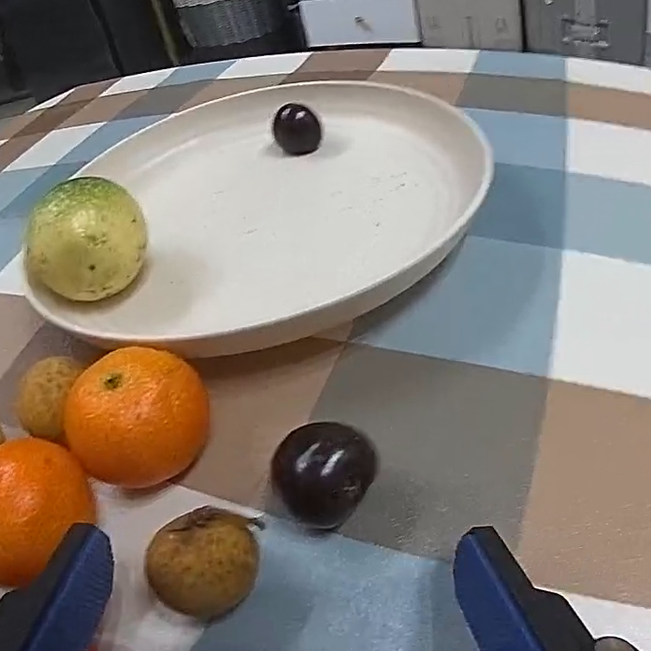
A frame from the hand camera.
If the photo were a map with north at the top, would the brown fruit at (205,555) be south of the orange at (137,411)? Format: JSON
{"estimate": "yes"}
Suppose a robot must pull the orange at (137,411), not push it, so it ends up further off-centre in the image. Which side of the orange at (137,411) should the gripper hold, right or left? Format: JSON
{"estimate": "left"}
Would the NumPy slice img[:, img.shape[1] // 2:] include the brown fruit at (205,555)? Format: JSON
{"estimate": "no"}
